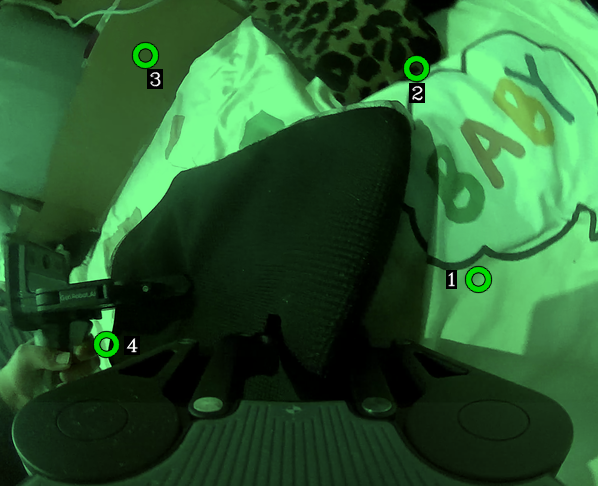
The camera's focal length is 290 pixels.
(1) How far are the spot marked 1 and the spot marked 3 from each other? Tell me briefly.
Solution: Around 556 millimetres.
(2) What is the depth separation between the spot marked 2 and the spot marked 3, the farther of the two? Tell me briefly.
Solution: Approximately 206 millimetres.
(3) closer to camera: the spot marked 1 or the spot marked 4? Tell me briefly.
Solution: The spot marked 1 is nearer.
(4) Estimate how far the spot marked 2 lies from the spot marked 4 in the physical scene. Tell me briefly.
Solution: Somewhere around 631 millimetres.
